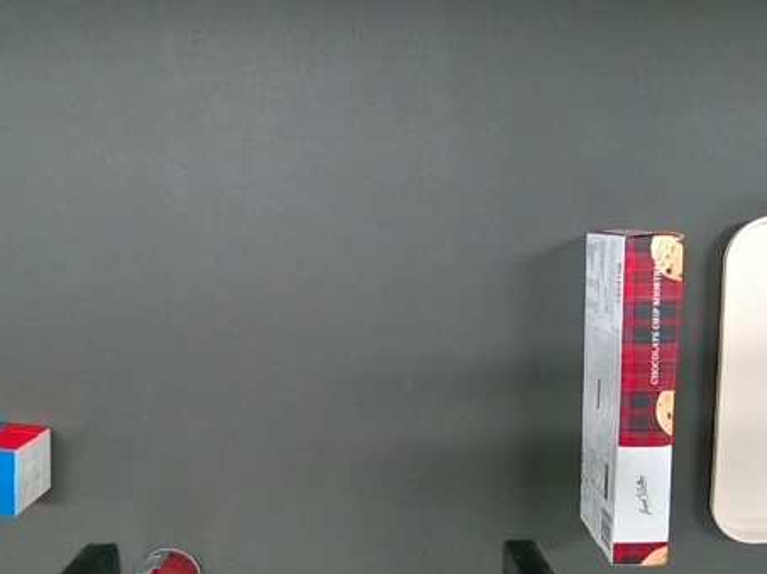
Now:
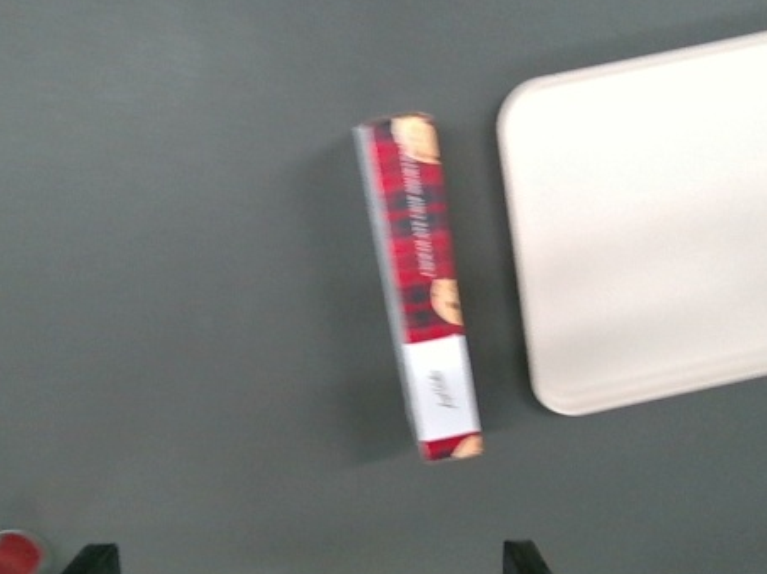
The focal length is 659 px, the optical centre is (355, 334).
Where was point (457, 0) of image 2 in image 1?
[704, 132]
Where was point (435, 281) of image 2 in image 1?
[663, 391]
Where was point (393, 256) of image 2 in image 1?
[625, 360]
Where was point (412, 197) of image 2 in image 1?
[655, 309]
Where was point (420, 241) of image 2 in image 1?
[654, 351]
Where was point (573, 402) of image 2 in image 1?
[747, 529]
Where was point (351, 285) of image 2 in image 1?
[550, 376]
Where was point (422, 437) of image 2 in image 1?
[612, 538]
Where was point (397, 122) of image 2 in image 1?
[657, 239]
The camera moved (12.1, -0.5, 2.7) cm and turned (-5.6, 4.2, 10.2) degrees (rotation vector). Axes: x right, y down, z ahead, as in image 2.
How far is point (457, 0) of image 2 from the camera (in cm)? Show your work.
In image 1: (704, 132)
Lens distortion: small
With the camera's turn undone = (704, 132) rotated by (5.6, -4.2, -10.2) degrees = (610, 12)
Shift in x = 610 - 457 = 153 px
Pixels from centre = 610 - 355 = 255 px
Depth = (focal length * move right - pixels from centre * move ahead) / shift = (659 * 12.1 - 255 * 2.7) / 153 = (7973.9 - 688.5) / 153 = 7285.4 / 153 = 47.6 cm
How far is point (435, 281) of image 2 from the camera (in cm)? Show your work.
In image 1: (663, 391)
Lens distortion: small
With the camera's turn undone = (663, 391) rotated by (5.6, -4.2, -10.2) degrees = (606, 277)
Shift in x = 606 - 435 = 171 px
Pixels from centre = 606 - 355 = 251 px
Depth = (focal length * move right - pixels from centre * move ahead) / shift = (659 * 12.1 - 251 * 2.7) / 171 = (7973.9 - 677.7) / 171 = 7296.2 / 171 = 42.7 cm
